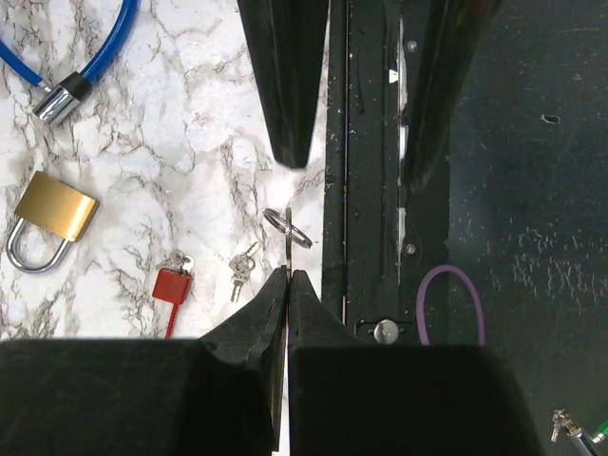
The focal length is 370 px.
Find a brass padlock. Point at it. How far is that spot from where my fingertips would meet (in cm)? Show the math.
Where the fingertips would meet: pixel (290, 279), depth: about 14.9 cm
Brass padlock: pixel (51, 204), depth: about 37.8 cm
Ahead = object depth - fingertip depth = 37.8 - 14.9 = 22.9 cm
Right of the fingertips: about -25.5 cm
Down from the fingertips: about -4.7 cm
Distance = sqrt(ahead^2 + right^2 + down^2) = sqrt(22.9^2 + (-25.5)^2 + (-4.7)^2) = 34.6 cm
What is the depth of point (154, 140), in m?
0.406
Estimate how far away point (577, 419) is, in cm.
46.3
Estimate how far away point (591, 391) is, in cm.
46.8
